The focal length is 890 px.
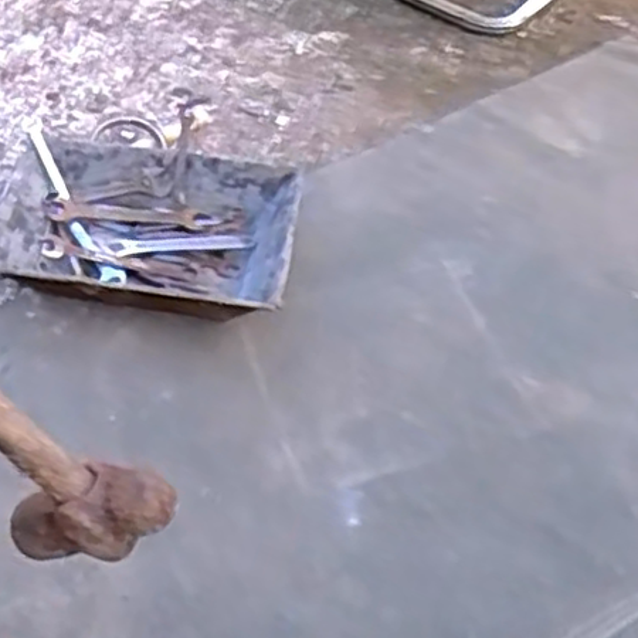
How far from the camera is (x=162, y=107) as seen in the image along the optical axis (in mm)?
1691

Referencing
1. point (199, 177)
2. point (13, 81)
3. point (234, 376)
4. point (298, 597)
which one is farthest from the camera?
point (13, 81)

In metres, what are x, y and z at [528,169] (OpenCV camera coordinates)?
(0.353, -0.263, 1.622)

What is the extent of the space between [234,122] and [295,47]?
0.829 ft

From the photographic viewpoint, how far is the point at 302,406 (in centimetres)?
132.5

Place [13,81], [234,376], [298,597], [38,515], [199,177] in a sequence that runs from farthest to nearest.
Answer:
1. [13,81]
2. [199,177]
3. [234,376]
4. [298,597]
5. [38,515]

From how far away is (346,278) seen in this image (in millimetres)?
1459

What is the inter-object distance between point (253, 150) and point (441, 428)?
62.8 cm

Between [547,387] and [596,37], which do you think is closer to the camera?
[547,387]

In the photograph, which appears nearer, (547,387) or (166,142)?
(547,387)

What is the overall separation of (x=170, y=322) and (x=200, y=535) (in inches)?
12.98

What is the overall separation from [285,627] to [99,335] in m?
0.50

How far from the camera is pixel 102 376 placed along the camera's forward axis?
1319 mm

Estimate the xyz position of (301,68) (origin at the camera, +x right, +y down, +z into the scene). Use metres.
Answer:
(-0.036, -0.504, 1.781)

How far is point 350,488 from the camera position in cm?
127.0

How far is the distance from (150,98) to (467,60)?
635 mm

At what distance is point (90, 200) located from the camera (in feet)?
4.93

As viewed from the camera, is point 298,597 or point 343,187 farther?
point 343,187

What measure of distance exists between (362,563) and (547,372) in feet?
1.34

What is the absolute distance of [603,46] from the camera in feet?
6.06

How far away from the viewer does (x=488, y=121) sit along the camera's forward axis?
1.72 metres

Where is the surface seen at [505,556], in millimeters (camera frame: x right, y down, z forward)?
(226, 296, 1232)

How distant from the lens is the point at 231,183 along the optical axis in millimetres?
1507
